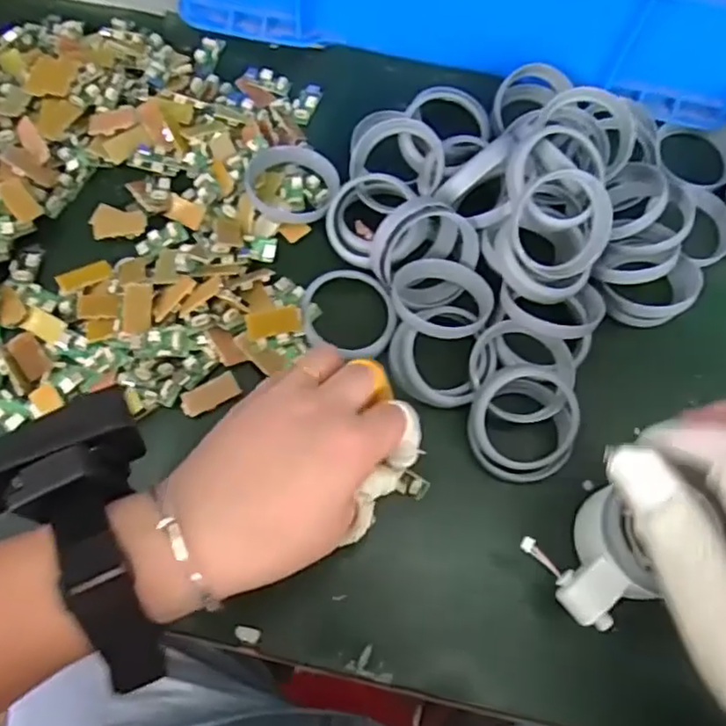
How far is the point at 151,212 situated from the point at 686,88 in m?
0.380

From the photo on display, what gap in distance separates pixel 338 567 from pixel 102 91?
356mm

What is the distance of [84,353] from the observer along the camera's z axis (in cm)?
36.7

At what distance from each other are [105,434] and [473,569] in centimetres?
21.3

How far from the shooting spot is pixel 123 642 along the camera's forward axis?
0.234m

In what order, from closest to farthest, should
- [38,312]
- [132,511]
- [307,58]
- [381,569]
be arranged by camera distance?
[132,511] → [381,569] → [38,312] → [307,58]

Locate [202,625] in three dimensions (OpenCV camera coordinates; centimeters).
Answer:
(-8.1, 13.3, 31.4)

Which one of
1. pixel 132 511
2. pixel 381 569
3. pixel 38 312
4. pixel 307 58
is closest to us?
pixel 132 511

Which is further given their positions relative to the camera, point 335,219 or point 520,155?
point 335,219

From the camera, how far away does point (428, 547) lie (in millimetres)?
350

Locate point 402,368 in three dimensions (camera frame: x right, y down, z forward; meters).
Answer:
(0.023, 0.003, 0.359)

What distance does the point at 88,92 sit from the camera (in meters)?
0.430

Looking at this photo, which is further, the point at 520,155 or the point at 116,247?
the point at 116,247

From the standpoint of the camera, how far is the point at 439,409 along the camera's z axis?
1.185 feet

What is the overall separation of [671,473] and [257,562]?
0.574 feet

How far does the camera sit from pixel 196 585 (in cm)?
24.3

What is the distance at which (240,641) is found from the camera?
31.5 cm

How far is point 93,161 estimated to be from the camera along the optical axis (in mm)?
425

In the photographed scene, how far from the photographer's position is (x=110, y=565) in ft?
0.770

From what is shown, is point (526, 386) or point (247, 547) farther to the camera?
point (526, 386)

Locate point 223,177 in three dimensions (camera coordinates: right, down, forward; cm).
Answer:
(-9.3, -12.3, 41.3)

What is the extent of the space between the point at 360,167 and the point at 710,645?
32.2 cm

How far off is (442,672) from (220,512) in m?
0.157
